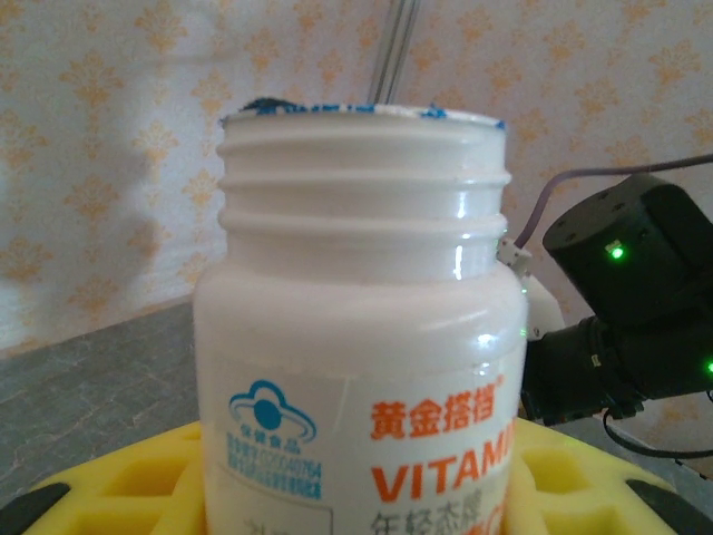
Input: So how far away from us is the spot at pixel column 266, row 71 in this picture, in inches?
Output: about 23.5 in
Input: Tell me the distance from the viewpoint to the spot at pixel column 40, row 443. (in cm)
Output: about 38.4 cm
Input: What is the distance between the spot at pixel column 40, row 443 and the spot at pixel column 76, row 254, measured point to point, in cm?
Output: about 20.7 cm
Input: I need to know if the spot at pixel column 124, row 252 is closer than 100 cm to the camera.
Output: yes
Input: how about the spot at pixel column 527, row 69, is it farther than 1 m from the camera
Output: no
